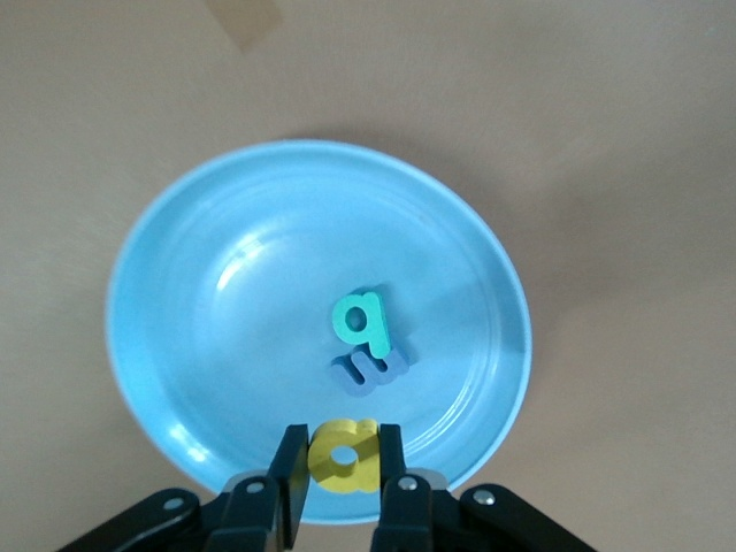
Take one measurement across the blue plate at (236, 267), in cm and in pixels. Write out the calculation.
Physical size ≈ 19.1 cm
Opposite edges: (107, 319), (526, 310)
Apparent size = sqrt((526 - 107)^2 + (319 - 310)^2) = 419 px
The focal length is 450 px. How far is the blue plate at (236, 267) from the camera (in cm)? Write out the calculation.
Distance = focal length * physical size / apparent size = 450 * 19.1 / 419 = 20.5 cm
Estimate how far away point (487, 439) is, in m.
0.221
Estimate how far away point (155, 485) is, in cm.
27.3
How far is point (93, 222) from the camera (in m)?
0.219
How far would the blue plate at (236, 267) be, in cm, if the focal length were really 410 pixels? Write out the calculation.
Distance = focal length * physical size / apparent size = 410 * 19.1 / 419 = 18.7 cm
